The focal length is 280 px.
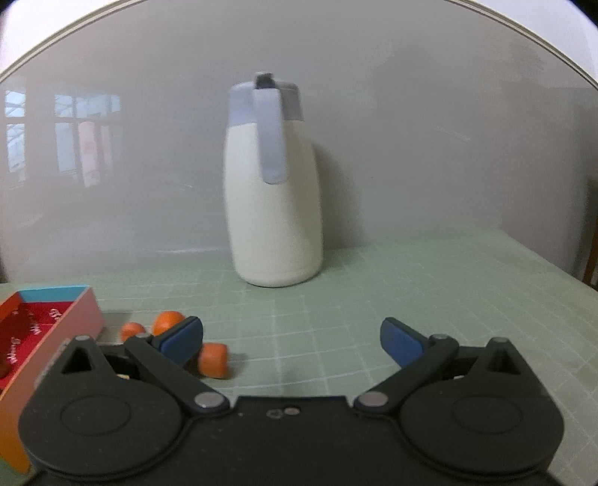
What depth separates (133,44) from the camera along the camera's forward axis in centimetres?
33.0

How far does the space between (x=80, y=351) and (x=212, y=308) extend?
26.0 centimetres

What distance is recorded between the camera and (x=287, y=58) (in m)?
0.372

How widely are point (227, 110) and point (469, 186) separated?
47.5cm

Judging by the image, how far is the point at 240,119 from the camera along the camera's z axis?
0.302 metres

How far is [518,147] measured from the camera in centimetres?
44.0

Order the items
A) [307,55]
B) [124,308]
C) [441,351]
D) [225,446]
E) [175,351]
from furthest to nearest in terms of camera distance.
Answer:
[307,55]
[124,308]
[175,351]
[441,351]
[225,446]

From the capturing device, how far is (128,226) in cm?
44.8

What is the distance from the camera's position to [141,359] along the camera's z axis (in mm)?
70

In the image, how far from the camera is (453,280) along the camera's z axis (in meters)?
0.335

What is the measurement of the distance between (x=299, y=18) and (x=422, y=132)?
0.974ft

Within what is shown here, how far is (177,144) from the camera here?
40.9cm

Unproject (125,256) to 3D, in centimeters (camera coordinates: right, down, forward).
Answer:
(-31.7, 0.3, 46.5)

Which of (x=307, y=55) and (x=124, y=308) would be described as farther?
(x=307, y=55)

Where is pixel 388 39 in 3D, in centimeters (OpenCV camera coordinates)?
(17.2, -38.2, 36.2)

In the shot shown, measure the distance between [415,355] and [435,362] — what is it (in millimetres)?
25

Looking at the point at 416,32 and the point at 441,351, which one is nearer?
the point at 441,351
